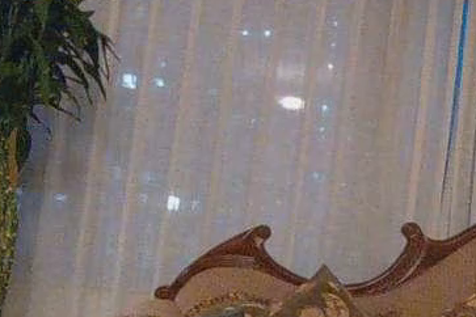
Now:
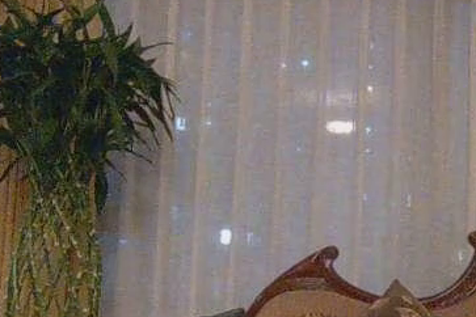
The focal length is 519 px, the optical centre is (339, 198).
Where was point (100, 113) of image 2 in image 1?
[26, 63]
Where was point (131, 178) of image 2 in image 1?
[59, 136]
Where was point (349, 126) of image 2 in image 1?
[297, 103]
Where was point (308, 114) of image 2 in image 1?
[256, 87]
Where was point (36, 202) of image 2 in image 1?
out of view
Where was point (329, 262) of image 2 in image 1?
[261, 241]
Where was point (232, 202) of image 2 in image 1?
[168, 170]
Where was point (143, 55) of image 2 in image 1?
[81, 6]
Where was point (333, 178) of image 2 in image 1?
[275, 156]
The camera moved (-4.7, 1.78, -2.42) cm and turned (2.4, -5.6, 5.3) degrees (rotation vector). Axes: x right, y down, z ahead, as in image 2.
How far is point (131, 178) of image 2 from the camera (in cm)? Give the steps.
Match in image 1: (59, 136)
Lens distortion: small
Corrected for the turn = (59, 136) rotated by (-2.4, 5.6, -5.3) degrees = (119, 183)
Parallax in x = 119 − 131 = -12 px
Pixels from centre = 119 − 339 = -220 px
Depth = (focal length × move right − pixels from centre × move ahead) ÷ parallax = (519 × (-4.7) − (-220) × (-2.42)) ÷ (-12) = (-2439.3 − 532.4) ÷ (-12) = -2971.7 ÷ (-12) = 247.6 cm
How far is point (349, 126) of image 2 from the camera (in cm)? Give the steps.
Match in image 1: (297, 103)
Lens distortion: small
Corrected for the turn = (297, 103) rotated by (-2.4, 5.6, -5.3) degrees = (340, 128)
Parallax in x = 340 − 349 = -9 px, too small to triangulate
Depth ≈ 256.9 cm
